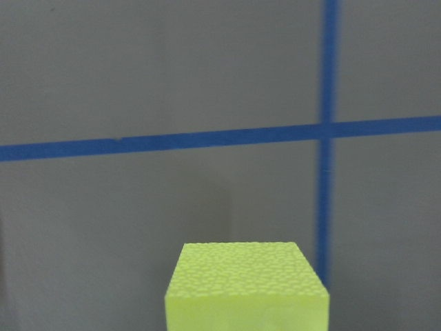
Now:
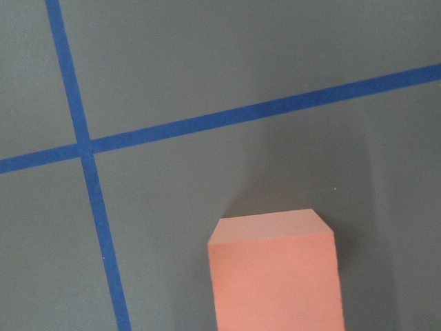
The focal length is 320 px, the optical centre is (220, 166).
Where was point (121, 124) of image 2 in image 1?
out of view
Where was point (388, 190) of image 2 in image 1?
out of view
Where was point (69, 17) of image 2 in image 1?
out of view
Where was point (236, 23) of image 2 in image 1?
out of view
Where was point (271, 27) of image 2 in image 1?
out of view
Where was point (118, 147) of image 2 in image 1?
out of view
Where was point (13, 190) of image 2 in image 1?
out of view
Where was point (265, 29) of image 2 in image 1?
out of view
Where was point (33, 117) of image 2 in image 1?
out of view
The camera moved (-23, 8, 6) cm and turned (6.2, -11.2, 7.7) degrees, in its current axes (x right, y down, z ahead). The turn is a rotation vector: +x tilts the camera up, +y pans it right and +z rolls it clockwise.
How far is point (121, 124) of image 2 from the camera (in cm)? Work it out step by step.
Match in image 1: out of view, so can't triangulate
Estimated depth ~ 21.9 cm
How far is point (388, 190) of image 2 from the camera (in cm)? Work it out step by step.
Match in image 1: out of view, so can't triangulate
Estimated depth ~ 20.5 cm
